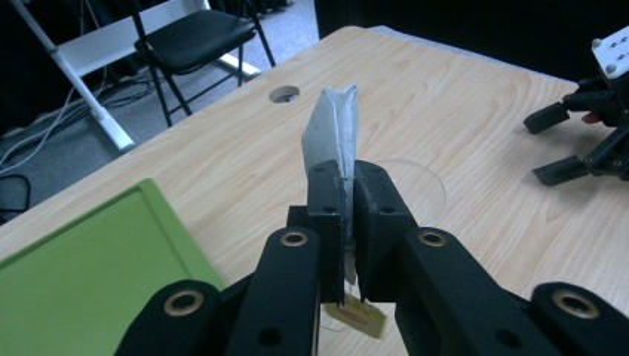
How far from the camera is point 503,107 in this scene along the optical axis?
42.7 cm

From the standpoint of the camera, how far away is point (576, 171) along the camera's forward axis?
300mm

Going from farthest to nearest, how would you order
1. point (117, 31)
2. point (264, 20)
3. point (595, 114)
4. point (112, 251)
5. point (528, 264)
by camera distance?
point (264, 20), point (117, 31), point (595, 114), point (528, 264), point (112, 251)

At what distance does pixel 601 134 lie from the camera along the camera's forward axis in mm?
368

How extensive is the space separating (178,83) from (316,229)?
199.0 cm

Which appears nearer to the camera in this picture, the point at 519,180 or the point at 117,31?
the point at 519,180

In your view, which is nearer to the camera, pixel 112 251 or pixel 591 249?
pixel 112 251

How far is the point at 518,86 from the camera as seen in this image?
45.1 cm

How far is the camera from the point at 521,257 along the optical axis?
0.939 ft

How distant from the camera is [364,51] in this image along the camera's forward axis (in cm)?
57.4

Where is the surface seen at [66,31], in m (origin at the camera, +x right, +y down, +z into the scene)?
(-1.324, -0.780, 1.700)

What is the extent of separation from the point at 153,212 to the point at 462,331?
0.21 m

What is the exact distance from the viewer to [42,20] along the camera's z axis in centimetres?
162.0

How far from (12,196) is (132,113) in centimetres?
63.4

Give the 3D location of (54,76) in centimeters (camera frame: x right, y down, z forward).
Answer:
(-137.4, -53.8, 168.4)

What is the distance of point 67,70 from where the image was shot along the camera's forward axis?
1.46 metres

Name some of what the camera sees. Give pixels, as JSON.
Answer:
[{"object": "small yellowish paper tag", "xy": [361, 316]}]

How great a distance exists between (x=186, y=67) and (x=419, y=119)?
34.80 inches
